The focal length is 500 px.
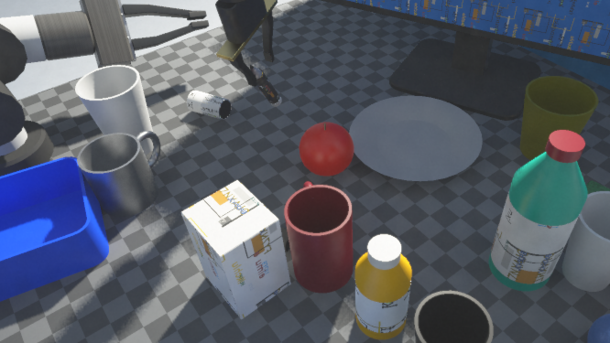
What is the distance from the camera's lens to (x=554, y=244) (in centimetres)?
47.6

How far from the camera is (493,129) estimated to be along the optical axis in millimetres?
732

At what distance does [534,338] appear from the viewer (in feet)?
1.618

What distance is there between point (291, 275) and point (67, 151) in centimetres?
41.8

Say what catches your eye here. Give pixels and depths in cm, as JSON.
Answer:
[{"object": "mug", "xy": [125, 181], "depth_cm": 62.9}, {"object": "bottle", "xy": [382, 288], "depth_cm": 44.9}, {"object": "plate", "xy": [416, 138], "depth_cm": 72.5}, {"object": "box", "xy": [239, 247], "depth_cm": 47.3}]

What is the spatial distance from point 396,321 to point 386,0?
542mm

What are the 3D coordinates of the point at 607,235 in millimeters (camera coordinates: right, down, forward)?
(333, 70, 527)

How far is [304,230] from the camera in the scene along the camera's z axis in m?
0.572

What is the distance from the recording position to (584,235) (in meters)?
0.477

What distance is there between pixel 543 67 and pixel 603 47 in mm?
164

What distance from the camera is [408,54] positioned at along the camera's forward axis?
2.943ft

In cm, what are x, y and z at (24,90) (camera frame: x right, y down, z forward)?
(-137.6, -39.9, 257.7)

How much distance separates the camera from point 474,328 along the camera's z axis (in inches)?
17.16

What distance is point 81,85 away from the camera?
2.280 ft

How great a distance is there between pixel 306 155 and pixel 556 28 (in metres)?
0.402
